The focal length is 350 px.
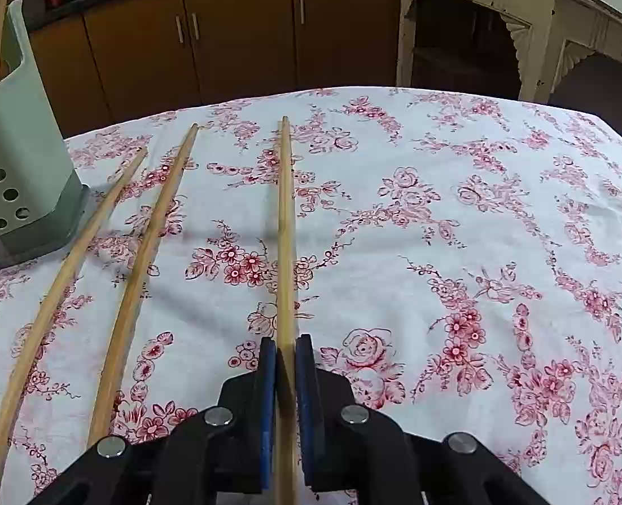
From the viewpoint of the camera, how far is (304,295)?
150 mm

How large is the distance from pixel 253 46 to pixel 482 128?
1126mm

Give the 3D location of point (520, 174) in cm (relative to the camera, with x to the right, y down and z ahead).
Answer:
(15.6, -5.8, 22.1)

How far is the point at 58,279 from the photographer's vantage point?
152 millimetres

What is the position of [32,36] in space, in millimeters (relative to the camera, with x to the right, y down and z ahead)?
(-1013, -828, 788)

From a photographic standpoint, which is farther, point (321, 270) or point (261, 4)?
point (261, 4)

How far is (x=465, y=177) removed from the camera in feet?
0.695

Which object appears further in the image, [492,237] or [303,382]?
[492,237]

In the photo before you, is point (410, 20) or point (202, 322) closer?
point (202, 322)

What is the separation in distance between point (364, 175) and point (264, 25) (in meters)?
1.162

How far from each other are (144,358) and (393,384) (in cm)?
10.0

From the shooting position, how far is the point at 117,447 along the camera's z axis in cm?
6.1

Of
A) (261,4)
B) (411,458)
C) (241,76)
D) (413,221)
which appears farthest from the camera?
(241,76)

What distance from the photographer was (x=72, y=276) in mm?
154

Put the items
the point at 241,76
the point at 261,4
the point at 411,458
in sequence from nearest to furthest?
the point at 411,458
the point at 261,4
the point at 241,76

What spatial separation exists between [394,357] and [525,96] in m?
0.731

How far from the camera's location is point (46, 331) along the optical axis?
0.428 feet

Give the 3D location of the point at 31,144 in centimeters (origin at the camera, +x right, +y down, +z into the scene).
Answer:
(-14.6, -5.9, 13.4)

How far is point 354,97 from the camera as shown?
0.285m

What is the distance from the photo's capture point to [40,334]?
0.129 meters

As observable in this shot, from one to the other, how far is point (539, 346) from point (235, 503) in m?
0.140

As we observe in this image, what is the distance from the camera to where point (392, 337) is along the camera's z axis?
13.6 centimetres

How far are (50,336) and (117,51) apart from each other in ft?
4.223
